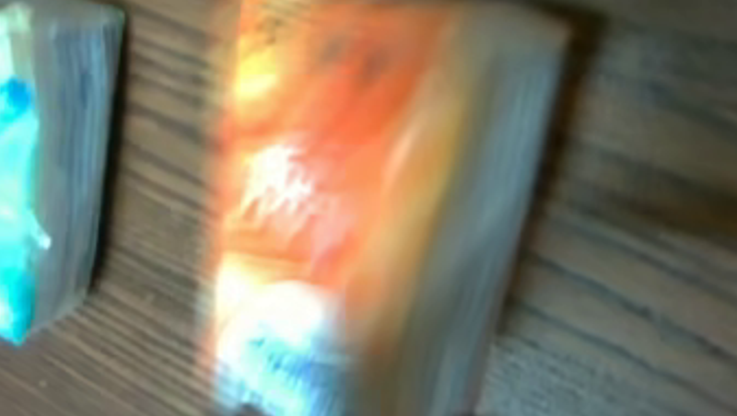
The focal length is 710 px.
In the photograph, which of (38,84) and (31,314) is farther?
(31,314)

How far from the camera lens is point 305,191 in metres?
0.096

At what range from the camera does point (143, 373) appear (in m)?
0.178

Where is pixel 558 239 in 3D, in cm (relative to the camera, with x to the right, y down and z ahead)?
(3.5, 0.6, 12.8)

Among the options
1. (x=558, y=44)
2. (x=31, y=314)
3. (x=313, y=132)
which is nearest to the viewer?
(x=313, y=132)

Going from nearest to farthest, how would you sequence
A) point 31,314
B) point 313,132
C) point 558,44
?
1. point 313,132
2. point 558,44
3. point 31,314

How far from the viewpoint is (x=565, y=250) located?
0.421 ft

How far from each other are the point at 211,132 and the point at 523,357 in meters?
0.079

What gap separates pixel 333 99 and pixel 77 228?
87mm

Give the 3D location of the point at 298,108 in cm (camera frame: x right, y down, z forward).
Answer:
(-0.9, -1.4, 9.7)

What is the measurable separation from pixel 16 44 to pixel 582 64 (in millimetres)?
103

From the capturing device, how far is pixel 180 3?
0.481ft

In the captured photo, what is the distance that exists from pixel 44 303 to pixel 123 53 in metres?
0.058

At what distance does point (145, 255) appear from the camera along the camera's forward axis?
16.8cm

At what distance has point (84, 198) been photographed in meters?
0.155

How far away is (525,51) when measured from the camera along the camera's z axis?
0.105 meters

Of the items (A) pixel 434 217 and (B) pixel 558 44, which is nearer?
(A) pixel 434 217

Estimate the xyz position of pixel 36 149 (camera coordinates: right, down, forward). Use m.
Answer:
(-0.066, -0.012, 0.141)

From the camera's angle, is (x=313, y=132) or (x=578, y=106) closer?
(x=313, y=132)

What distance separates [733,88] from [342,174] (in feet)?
0.213

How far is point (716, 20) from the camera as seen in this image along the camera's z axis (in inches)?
4.31

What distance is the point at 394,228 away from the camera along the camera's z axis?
9.5 centimetres

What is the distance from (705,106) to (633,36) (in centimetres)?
1.6
